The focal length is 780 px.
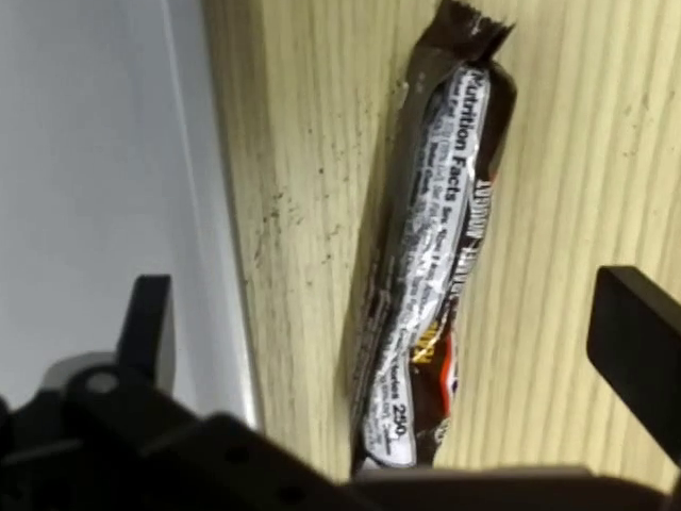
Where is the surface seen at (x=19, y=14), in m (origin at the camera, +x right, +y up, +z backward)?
(-0.084, 0.063, -0.193)

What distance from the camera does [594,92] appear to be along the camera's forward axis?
0.22 meters

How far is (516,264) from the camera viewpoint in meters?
0.24

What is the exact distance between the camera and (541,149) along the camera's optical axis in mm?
227

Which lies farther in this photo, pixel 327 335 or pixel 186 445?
pixel 327 335

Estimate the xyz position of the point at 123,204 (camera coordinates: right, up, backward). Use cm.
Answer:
(-6.2, 1.4, -21.7)

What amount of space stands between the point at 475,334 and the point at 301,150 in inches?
3.17

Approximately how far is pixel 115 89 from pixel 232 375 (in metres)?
0.09

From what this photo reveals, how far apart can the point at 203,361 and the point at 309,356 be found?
3.3cm

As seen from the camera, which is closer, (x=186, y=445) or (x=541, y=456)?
(x=186, y=445)

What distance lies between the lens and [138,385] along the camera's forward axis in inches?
4.27

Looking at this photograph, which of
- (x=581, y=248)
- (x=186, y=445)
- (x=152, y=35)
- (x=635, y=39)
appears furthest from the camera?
(x=581, y=248)

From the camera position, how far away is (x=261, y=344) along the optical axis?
0.767 ft

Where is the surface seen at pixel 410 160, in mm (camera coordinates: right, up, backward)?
(18, 25, -206)

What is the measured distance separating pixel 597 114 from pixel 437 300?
69mm

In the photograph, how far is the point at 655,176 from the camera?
9.24 inches

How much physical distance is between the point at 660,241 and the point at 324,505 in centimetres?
18.9

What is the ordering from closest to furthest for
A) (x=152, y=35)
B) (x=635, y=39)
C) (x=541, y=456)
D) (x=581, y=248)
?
1. (x=152, y=35)
2. (x=635, y=39)
3. (x=581, y=248)
4. (x=541, y=456)

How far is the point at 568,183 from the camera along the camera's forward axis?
23.2 cm

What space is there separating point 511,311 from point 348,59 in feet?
0.30

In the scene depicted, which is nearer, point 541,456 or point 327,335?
point 327,335

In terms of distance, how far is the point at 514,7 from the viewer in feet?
0.69

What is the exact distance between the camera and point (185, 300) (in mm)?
230
